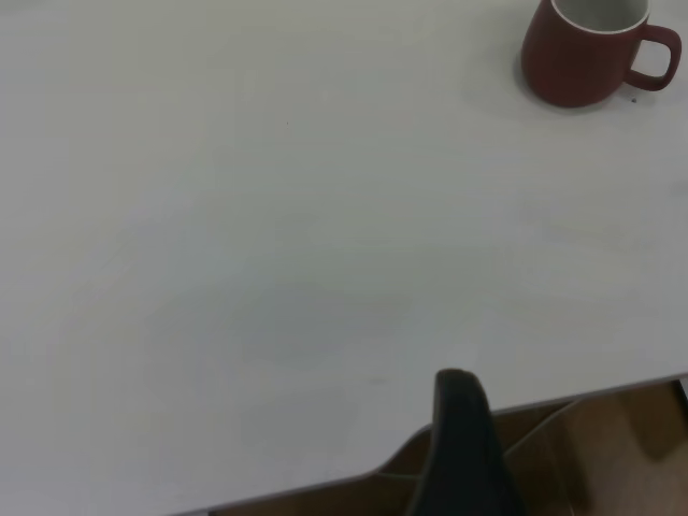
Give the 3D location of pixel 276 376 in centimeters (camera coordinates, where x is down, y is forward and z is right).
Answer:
(7.9, 46.7, -5.3)

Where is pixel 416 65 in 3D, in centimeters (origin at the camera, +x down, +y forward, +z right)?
(-17.9, 58.9, 5.8)

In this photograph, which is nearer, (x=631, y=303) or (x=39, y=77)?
(x=631, y=303)

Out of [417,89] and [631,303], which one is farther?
[417,89]

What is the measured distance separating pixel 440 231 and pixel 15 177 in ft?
1.131

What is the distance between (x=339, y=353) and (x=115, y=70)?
1.078ft

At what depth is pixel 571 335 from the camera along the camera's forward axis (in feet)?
1.573

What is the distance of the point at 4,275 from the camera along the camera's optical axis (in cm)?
50.1

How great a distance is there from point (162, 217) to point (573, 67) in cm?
34.5

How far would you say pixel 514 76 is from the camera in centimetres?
58.4

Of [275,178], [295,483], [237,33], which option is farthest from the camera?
[237,33]

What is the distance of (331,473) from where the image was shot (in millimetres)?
440

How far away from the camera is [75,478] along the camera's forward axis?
1.438ft

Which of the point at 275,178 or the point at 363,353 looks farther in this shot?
the point at 275,178

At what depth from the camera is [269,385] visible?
1.524ft

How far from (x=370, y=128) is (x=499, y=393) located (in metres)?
0.245

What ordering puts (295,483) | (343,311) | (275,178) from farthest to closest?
(275,178)
(343,311)
(295,483)

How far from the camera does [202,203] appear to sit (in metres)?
0.528

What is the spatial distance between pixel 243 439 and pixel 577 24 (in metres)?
0.416

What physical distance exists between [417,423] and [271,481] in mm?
105

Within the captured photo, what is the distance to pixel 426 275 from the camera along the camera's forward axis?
0.500m

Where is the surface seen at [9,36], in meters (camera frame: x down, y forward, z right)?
(-0.210, 0.605, -0.312)

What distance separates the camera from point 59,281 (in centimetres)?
49.9
